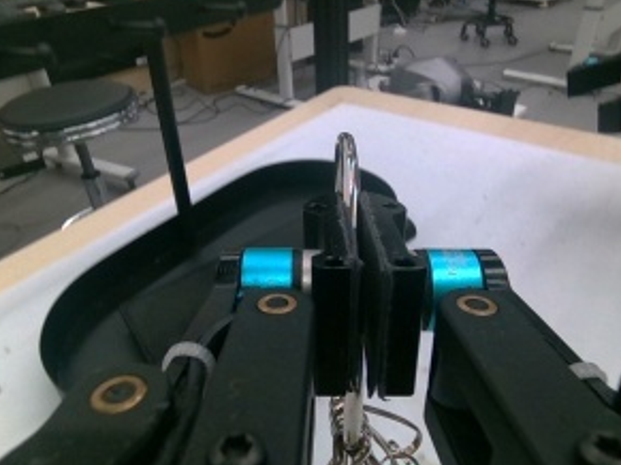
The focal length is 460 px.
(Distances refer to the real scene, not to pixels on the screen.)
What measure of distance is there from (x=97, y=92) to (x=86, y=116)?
13.2cm

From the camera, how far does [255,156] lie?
0.532 metres

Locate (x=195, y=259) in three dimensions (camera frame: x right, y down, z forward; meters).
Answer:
(-0.094, 0.022, 0.377)

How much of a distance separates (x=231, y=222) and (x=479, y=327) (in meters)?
0.364

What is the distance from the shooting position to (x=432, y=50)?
3.071 m

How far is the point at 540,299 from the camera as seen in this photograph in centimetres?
32.6

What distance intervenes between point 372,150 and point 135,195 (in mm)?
268

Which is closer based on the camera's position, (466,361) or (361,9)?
(466,361)

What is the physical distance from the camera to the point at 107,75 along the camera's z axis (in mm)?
2544

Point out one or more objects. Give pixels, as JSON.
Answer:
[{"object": "metal key ring", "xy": [344, 180]}]

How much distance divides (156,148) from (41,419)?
1.919 metres

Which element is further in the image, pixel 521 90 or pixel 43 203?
pixel 521 90

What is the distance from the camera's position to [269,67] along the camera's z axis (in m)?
2.694

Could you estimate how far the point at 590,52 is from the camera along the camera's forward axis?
233.1 cm

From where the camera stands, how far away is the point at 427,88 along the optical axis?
1892 mm

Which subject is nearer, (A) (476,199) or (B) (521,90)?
(A) (476,199)

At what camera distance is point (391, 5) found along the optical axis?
351.0 cm

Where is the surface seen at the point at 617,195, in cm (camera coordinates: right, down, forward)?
(28.7, -3.5, 43.0)
